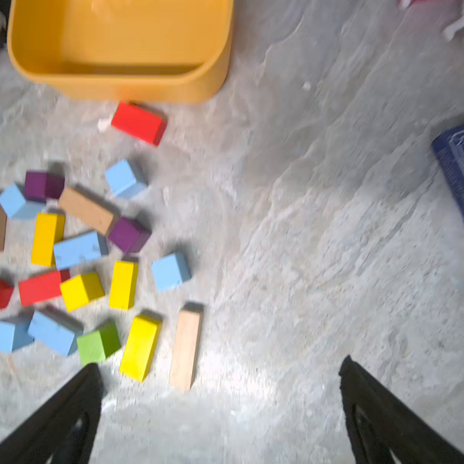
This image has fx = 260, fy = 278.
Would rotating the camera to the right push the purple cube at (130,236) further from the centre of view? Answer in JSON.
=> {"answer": "yes"}
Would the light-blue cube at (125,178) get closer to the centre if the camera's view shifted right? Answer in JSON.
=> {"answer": "no"}
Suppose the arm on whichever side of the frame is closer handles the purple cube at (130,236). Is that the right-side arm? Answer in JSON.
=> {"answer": "no"}
